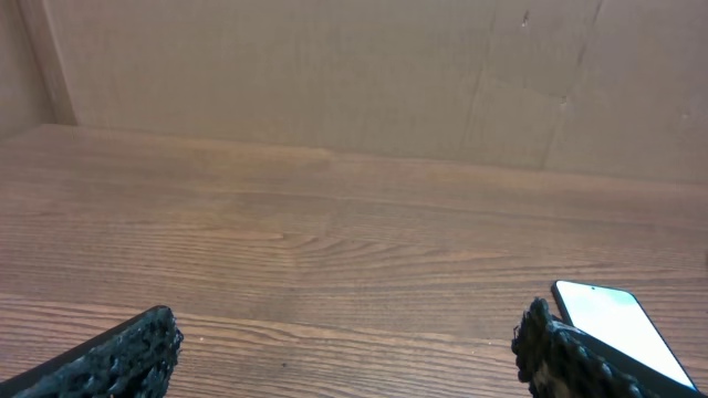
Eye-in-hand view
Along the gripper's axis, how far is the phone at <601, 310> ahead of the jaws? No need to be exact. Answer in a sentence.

Only counting the approach direction, the phone at <601, 310> is forward of the fingertip plane by 0.18 m.

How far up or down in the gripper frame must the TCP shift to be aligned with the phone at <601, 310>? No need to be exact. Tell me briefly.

You'd move 0.16 m down.

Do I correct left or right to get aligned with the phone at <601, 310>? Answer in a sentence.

In the photo, the phone at <601, 310> is found to the right of the gripper.

